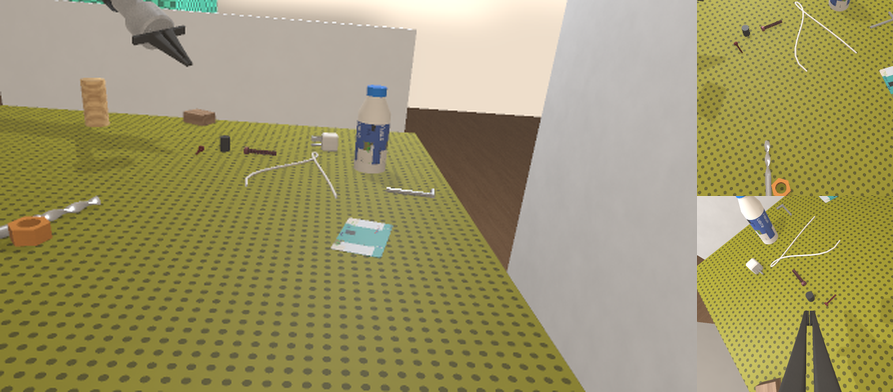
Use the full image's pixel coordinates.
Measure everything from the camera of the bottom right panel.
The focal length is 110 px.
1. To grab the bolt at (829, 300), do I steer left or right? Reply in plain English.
Confirmed: right.
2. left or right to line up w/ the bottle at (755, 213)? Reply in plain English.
My answer: left.
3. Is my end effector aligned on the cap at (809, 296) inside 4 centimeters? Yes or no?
no
